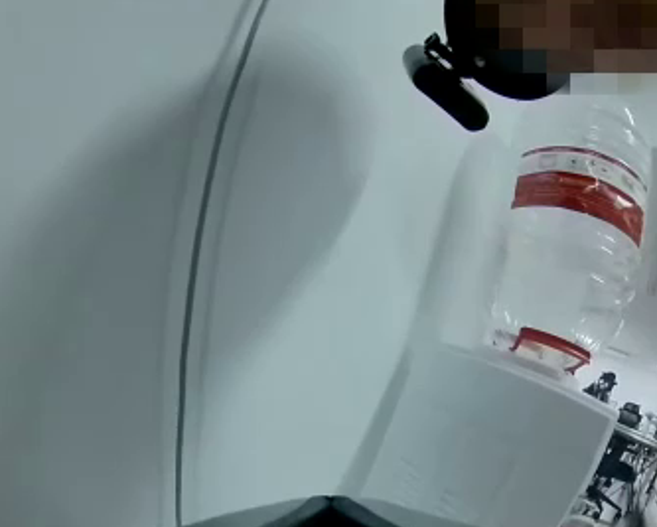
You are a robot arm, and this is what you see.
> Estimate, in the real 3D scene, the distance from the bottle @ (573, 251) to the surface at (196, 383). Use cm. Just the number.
48.1
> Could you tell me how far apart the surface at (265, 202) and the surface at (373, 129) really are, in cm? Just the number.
17.0
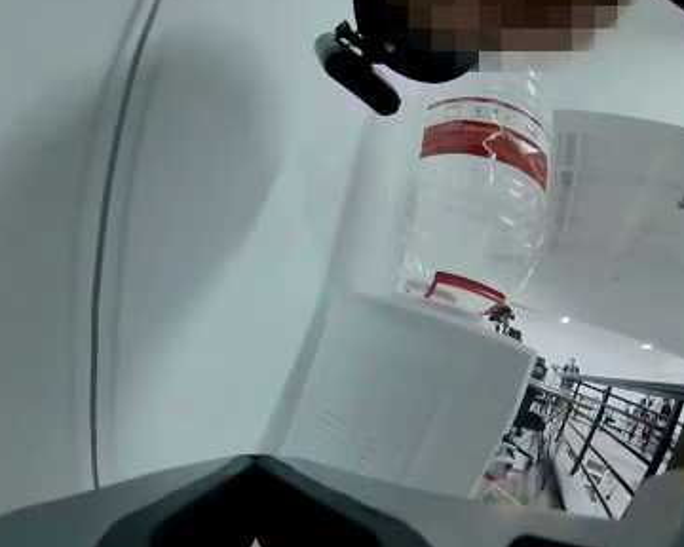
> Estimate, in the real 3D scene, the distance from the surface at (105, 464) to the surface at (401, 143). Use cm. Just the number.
69.3
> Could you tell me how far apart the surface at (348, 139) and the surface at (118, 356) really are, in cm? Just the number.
42.4
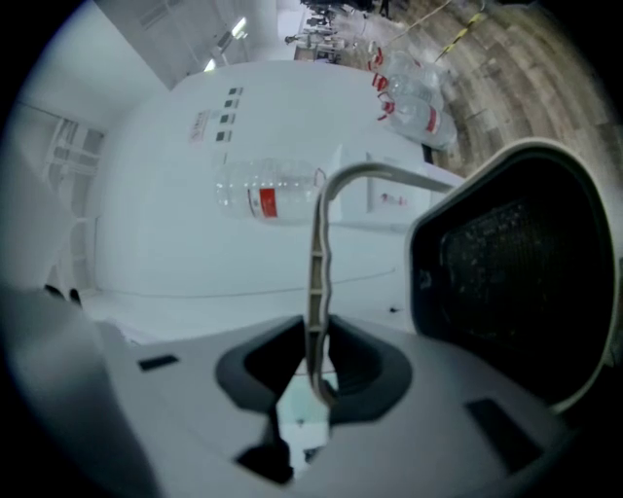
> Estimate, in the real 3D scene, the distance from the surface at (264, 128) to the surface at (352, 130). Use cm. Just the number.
52.1
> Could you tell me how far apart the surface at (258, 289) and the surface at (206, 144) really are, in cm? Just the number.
92.9
